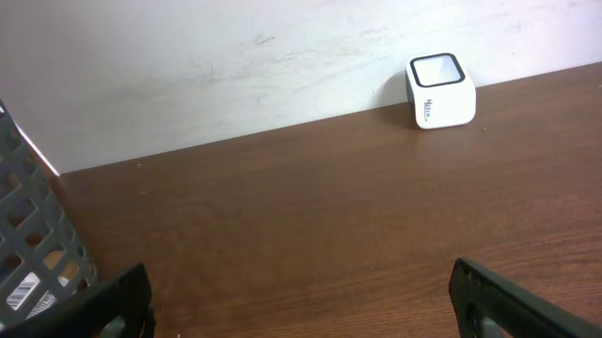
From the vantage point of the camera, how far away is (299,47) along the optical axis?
1.799 ft

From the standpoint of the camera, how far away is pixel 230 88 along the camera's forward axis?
1.911 feet

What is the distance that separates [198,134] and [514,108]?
0.581 metres

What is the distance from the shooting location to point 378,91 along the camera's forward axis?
59.7 centimetres

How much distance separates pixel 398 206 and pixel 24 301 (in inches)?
13.67

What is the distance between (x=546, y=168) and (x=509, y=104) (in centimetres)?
19.7

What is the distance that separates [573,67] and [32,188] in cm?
84.7

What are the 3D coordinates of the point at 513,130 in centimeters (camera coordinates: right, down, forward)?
(31.2, -5.9, 44.7)

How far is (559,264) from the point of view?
258mm

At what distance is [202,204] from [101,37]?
35.6cm

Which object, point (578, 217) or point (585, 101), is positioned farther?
point (585, 101)

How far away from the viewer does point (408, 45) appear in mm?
554

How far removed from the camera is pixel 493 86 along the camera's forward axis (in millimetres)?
585

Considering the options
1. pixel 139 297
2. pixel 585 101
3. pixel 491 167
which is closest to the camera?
pixel 139 297

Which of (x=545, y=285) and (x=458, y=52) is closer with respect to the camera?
(x=545, y=285)

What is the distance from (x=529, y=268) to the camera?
0.854 ft

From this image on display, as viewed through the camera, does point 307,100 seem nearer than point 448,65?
No

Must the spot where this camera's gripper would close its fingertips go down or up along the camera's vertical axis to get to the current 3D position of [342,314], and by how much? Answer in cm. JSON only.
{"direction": "down", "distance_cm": 8.9}

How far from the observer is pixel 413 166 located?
0.420 metres

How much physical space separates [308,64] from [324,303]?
431mm

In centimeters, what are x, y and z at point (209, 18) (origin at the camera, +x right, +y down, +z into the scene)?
(-15.8, -25.8, 51.7)

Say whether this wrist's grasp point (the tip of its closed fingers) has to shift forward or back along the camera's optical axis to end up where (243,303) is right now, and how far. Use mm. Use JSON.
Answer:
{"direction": "forward", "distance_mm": 192}

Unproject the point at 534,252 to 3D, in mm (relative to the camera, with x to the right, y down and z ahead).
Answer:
(210, 74, 272)

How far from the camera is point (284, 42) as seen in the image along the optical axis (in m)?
0.543

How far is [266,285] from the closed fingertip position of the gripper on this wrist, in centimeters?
22.3

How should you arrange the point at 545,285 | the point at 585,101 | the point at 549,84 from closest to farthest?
the point at 545,285 → the point at 585,101 → the point at 549,84

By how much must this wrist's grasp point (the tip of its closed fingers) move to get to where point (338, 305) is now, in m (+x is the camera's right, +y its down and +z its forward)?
(0.033, 0.086, 0.171)
